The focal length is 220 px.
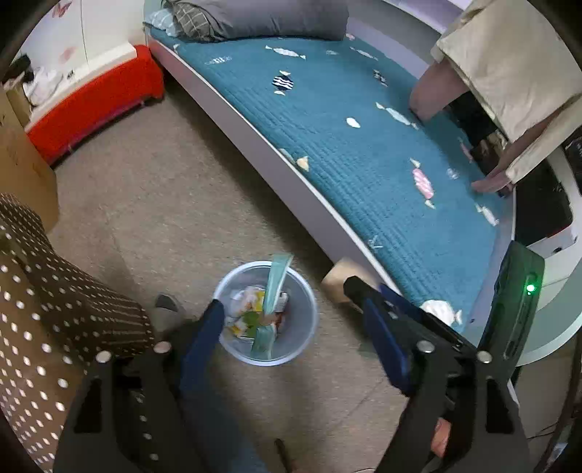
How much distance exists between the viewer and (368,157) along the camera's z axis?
0.504 metres

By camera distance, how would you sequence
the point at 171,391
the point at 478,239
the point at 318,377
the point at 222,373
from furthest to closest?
the point at 318,377
the point at 222,373
the point at 478,239
the point at 171,391

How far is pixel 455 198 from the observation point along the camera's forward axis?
22.02 inches

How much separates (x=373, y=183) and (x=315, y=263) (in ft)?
1.439

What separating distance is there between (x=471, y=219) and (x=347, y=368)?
70.6cm

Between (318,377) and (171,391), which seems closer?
(171,391)

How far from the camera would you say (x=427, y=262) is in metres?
0.433

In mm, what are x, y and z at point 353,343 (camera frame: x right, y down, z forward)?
(240, 395, 797)

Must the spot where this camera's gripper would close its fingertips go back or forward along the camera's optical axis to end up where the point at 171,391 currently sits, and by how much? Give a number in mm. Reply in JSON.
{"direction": "back", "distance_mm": 78}

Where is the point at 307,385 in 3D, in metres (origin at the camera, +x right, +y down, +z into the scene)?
(0.056, 0.528, 0.706)

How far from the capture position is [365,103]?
61.4 centimetres

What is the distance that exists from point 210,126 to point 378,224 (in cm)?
93.6

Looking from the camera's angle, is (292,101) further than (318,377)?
No

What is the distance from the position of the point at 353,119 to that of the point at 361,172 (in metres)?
0.206

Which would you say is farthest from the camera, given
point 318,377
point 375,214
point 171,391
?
point 318,377

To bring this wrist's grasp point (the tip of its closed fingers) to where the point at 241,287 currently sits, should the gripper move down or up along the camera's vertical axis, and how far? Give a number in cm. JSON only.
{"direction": "down", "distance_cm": 10.1}

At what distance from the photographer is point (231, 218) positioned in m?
0.821

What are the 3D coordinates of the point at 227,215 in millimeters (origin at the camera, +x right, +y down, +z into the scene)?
(-247, -105, 822)

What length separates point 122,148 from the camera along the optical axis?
79.1cm

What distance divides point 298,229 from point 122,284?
71.7cm

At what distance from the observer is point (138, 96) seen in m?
0.782

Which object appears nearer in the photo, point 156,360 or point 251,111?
point 156,360

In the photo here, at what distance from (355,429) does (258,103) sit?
1217 mm

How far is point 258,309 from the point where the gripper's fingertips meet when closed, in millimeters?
569

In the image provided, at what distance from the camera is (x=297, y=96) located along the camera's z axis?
0.538 metres

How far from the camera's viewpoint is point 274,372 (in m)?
0.696

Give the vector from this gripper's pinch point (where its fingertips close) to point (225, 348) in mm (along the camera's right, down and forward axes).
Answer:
(-147, 196, 308)
